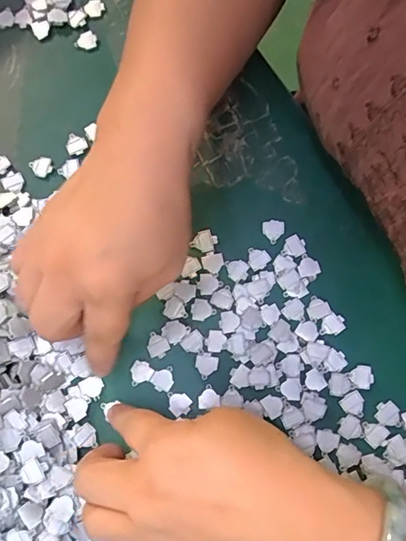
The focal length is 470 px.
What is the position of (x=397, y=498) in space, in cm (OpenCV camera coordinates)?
(8.7, 10.2, 19.8)

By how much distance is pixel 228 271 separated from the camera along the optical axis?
1.014 ft

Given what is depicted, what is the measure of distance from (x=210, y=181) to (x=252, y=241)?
0.052m

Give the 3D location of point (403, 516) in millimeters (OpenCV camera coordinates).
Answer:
(86, 106, 190)

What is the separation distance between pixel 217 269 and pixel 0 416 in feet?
0.518

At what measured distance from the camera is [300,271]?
0.304 metres

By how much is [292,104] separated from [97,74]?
143mm

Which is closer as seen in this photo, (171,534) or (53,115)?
(171,534)

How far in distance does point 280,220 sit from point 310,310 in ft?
0.209

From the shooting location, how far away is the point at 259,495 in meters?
0.197

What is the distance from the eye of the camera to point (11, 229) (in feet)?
1.041

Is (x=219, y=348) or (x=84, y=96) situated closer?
(x=219, y=348)

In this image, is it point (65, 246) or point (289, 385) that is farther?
point (289, 385)

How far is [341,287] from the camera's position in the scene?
0.298 metres

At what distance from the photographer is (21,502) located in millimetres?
265

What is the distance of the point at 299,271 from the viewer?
304 mm

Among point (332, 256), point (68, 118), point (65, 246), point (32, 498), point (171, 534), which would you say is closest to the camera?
point (171, 534)

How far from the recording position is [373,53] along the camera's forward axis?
0.219 metres

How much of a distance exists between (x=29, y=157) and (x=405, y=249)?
25.6 cm

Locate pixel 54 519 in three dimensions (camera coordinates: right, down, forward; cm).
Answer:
(-8.6, 14.4, 26.4)

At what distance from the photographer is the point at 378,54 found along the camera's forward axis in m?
0.216

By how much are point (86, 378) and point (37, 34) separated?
25.8 centimetres

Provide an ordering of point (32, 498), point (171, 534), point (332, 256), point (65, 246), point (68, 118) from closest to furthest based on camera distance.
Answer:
point (171, 534), point (65, 246), point (32, 498), point (332, 256), point (68, 118)
